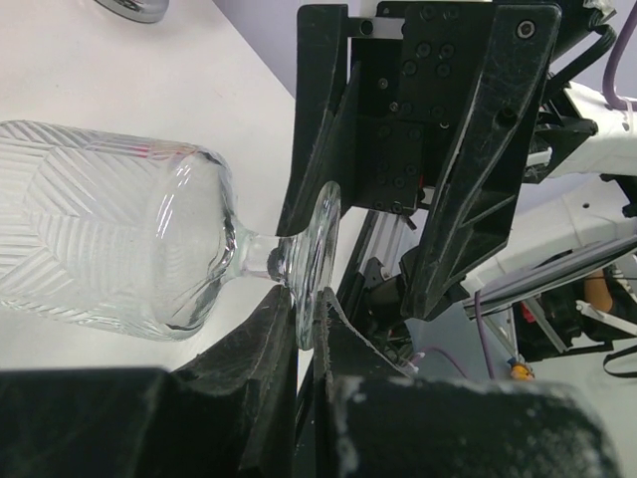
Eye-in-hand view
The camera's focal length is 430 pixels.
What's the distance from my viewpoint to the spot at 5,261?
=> 126 millimeters
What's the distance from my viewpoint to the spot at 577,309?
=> 1393 millimeters
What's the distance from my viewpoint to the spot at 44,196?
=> 125 millimeters
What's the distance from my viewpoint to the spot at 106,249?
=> 124 millimeters
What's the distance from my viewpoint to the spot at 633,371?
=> 2385 millimeters
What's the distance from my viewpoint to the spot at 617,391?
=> 2384 millimeters
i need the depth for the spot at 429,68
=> 189 millimeters
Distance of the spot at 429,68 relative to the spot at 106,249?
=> 149 millimeters
